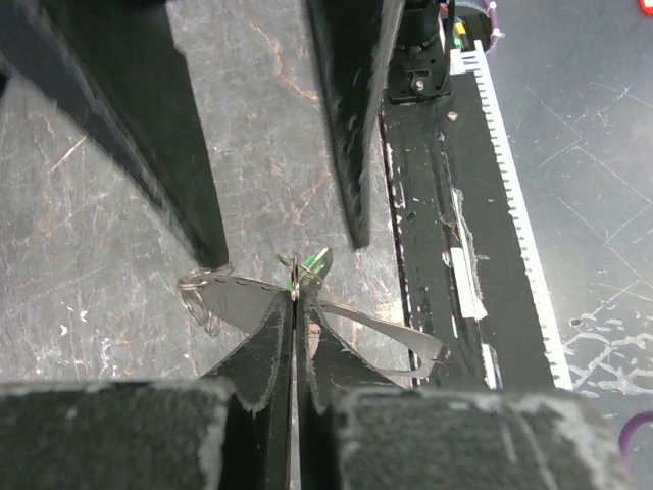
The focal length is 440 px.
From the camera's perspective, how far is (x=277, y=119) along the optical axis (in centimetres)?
52.6

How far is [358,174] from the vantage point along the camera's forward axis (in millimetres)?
100

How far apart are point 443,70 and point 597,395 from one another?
0.37 meters

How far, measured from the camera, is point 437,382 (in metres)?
0.39

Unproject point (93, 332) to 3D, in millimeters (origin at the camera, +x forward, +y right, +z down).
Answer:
(440, -241, 90)

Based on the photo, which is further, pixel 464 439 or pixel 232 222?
pixel 232 222

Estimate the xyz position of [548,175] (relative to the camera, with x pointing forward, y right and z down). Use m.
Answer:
(0.462, 0.225, -0.071)

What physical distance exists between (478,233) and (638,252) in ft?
0.47

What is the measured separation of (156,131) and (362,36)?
2.11 inches

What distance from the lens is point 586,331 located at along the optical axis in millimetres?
397

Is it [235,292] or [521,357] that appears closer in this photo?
[235,292]

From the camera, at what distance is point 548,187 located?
1.496 ft

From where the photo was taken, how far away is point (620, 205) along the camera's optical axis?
44.1 cm

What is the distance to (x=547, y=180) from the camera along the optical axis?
46.0 centimetres

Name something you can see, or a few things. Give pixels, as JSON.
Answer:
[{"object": "green-headed key", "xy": [314, 265]}, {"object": "keyring", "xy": [371, 328]}]

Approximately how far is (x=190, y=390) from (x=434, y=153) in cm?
48.2

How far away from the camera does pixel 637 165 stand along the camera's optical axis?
0.46 m
